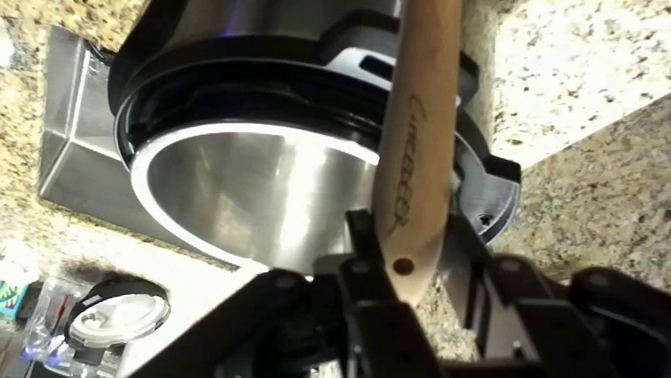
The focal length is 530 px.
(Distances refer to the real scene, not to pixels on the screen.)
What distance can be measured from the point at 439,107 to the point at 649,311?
0.074m

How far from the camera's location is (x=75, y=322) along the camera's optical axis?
1146mm

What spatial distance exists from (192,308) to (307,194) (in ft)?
3.405

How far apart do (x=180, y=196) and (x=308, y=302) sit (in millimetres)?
261

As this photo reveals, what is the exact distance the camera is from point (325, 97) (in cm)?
24.8

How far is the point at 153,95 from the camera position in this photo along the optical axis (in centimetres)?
27.6

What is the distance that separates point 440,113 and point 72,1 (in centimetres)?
46.1

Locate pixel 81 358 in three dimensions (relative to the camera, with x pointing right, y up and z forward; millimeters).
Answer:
(-653, -435, 1321)

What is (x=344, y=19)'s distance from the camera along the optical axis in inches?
8.82

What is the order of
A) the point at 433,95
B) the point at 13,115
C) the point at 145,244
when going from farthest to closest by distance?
the point at 145,244 > the point at 13,115 > the point at 433,95

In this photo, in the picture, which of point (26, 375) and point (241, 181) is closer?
point (241, 181)

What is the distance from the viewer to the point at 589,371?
3.38 inches

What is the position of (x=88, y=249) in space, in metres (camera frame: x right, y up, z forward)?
(-0.519, -0.126, 1.080)

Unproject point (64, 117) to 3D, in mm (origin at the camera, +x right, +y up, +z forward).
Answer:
(-480, 125, 912)

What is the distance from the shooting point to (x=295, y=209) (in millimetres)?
397

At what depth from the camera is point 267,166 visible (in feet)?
1.267

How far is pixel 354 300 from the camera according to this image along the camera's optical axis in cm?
11.3

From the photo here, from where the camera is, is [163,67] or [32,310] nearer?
[163,67]

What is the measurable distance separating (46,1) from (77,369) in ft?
3.733

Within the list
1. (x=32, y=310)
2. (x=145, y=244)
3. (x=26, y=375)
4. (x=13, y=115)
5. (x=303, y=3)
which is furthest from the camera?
(x=26, y=375)

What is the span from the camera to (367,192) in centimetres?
37.6

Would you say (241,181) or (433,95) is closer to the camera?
(433,95)

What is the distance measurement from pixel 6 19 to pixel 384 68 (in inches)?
18.64
